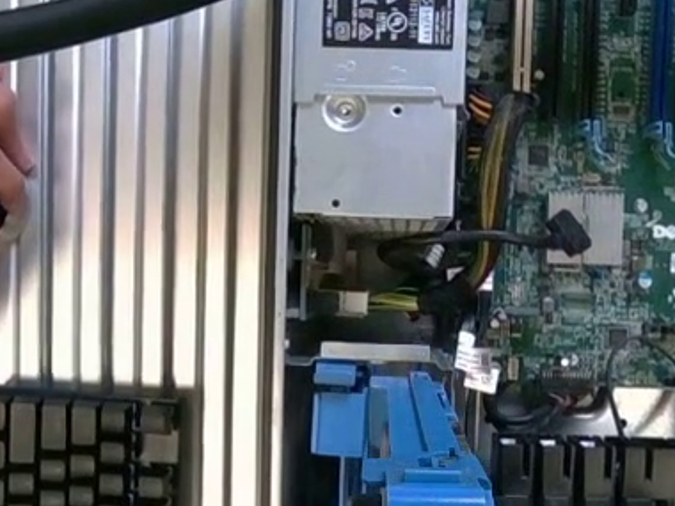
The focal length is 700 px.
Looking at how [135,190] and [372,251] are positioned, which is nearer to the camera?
[372,251]

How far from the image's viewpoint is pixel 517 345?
41.4 centimetres

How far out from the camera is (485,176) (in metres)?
0.339

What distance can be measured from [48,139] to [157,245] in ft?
0.320

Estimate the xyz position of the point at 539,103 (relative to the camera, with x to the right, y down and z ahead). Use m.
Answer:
(0.119, -0.087, 0.415)

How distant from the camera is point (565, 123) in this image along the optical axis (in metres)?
0.417

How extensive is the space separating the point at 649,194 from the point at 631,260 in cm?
4.0

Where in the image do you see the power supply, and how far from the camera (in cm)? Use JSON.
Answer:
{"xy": [375, 137], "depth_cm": 27.7}

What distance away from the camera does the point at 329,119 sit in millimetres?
279

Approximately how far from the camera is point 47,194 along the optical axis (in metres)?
0.467

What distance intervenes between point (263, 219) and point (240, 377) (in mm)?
101

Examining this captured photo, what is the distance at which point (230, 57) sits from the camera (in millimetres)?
457

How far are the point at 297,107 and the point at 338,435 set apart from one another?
0.132m

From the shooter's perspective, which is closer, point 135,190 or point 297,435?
point 297,435

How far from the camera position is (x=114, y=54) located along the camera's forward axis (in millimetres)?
465

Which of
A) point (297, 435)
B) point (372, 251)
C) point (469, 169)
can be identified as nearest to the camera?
point (297, 435)

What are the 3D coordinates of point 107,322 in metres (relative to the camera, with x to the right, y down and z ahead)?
(-0.149, 0.046, 0.460)

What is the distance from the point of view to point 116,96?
465 mm
